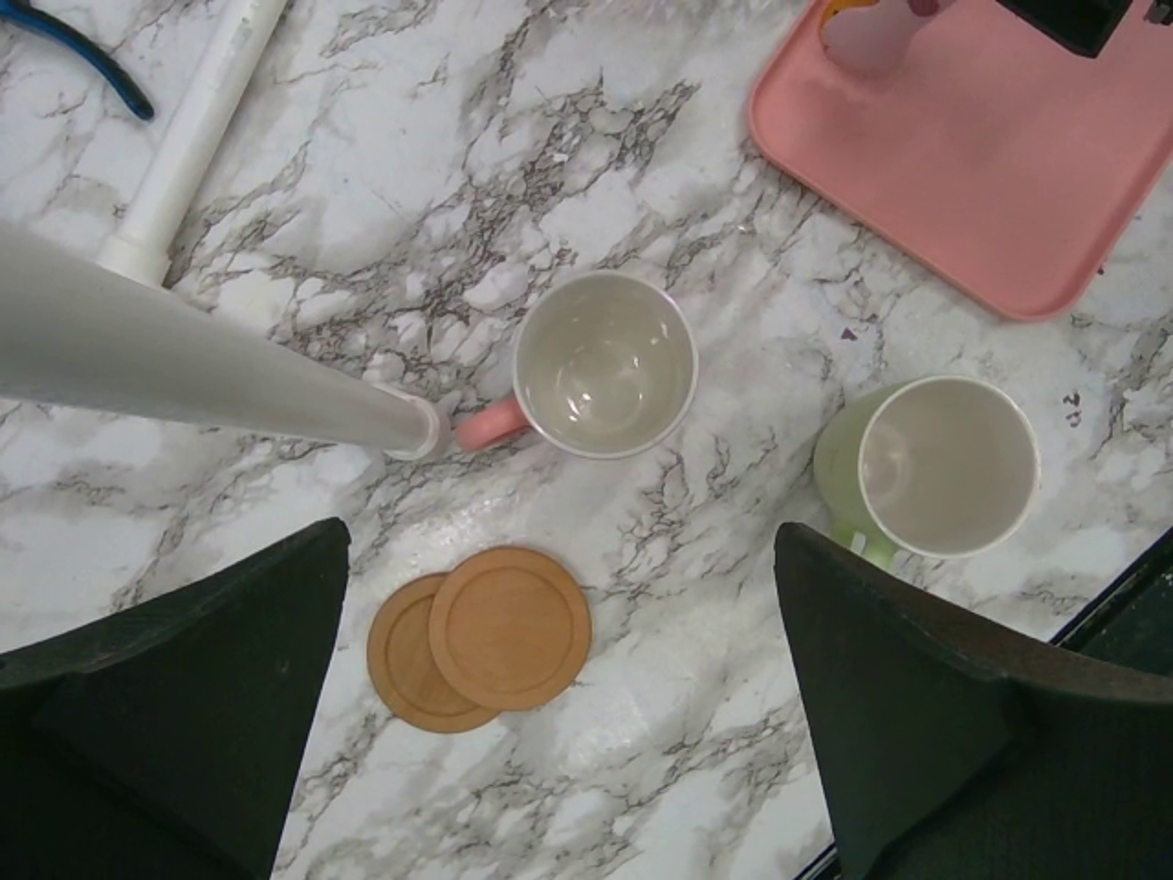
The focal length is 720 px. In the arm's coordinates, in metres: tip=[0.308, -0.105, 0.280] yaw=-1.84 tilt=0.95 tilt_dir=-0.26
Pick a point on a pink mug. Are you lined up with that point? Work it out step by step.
Pink mug: at (605, 352)
Where the gripper would land if lowered vertically: (584, 516)
Gap right in the image ≈ 0.011 m
Gap up in the image ≈ 0.090 m
Image right, in the arm's axes = (cos(yaw), sin(yaw)) = (cos(-1.84), sin(-1.84)) = (-0.266, -0.964)
Image up, in the arm's axes = (-sin(yaw), cos(yaw)) = (0.964, -0.266)
Move = gap right * image right + gap up * image up = 0.011 * (-0.266, -0.964) + 0.090 * (0.964, -0.266) = (0.084, -0.035) m
Goal = tip + move = (0.308, -0.105) + (0.084, -0.035) = (0.392, -0.140) m
Distance to move = sqrt(0.084^2 + (-0.035)^2) = 0.091 m
Lined up (within 0.02 m)? 0.091 >= 0.02, so no
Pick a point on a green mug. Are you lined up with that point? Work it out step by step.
Green mug: at (926, 466)
Where the gripper would land if lowered vertically: (584, 516)
Gap right in the image ≈ 0.187 m
Gap up in the image ≈ 0.028 m
Image right, in the arm's axes = (cos(yaw), sin(yaw)) = (cos(-1.84), sin(-1.84)) = (-0.266, -0.964)
Image up, in the arm's axes = (-sin(yaw), cos(yaw)) = (0.964, -0.266)
Move = gap right * image right + gap up * image up = 0.187 * (-0.266, -0.964) + 0.028 * (0.964, -0.266) = (-0.023, -0.188) m
Goal = tip + move = (0.308, -0.105) + (-0.023, -0.188) = (0.285, -0.293) m
Distance to move = sqrt((-0.023)^2 + (-0.188)^2) = 0.189 m
Lined up (within 0.02 m)? 0.189 >= 0.02, so no
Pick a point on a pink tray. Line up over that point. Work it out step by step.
Pink tray: at (1003, 156)
Where the gripper would land if lowered vertically: (584, 516)
Gap right in the image ≈ 0.244 m
Gap up in the image ≈ 0.209 m
Image right, in the arm's axes = (cos(yaw), sin(yaw)) = (cos(-1.84), sin(-1.84)) = (-0.266, -0.964)
Image up, in the arm's axes = (-sin(yaw), cos(yaw)) = (0.964, -0.266)
Move = gap right * image right + gap up * image up = 0.244 * (-0.266, -0.964) + 0.209 * (0.964, -0.266) = (0.137, -0.291) m
Goal = tip + move = (0.308, -0.105) + (0.137, -0.291) = (0.445, -0.396) m
Distance to move = sqrt(0.137^2 + (-0.291)^2) = 0.322 m
Lined up already (within 0.02 m)? 0.322 >= 0.02, so no
